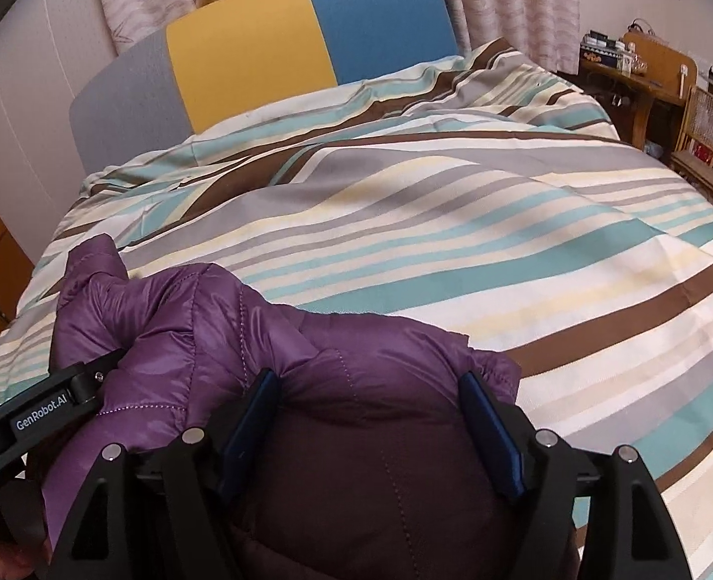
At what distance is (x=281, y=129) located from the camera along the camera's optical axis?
24.52 inches

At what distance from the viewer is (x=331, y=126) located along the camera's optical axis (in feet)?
2.049

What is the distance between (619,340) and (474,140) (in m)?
0.196

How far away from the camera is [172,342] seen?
0.108m

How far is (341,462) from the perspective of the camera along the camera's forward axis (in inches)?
3.45

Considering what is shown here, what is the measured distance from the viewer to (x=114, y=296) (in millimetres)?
131

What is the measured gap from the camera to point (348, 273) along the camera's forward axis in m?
0.178

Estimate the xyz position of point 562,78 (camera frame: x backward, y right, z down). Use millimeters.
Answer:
(-830, 834, -889)

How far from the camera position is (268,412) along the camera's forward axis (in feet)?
0.330

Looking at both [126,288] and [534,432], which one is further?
[126,288]

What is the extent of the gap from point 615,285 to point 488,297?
0.256ft

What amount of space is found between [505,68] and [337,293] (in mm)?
681

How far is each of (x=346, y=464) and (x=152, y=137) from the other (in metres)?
0.864

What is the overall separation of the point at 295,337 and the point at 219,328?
0.033 metres

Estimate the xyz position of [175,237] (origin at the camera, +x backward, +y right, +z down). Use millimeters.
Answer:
(-252, -171, -50)

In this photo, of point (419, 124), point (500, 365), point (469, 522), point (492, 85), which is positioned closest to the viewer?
point (469, 522)

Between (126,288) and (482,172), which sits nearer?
(126,288)

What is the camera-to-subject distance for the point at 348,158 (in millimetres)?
217

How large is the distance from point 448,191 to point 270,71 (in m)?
0.684

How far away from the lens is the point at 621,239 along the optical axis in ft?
0.436

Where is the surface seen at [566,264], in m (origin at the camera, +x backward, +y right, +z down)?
(-0.146, 0.119, -0.016)

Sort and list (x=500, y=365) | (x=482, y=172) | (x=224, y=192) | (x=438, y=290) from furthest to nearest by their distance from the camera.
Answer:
(x=224, y=192) → (x=482, y=172) → (x=438, y=290) → (x=500, y=365)

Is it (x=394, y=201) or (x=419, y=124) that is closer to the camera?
(x=394, y=201)
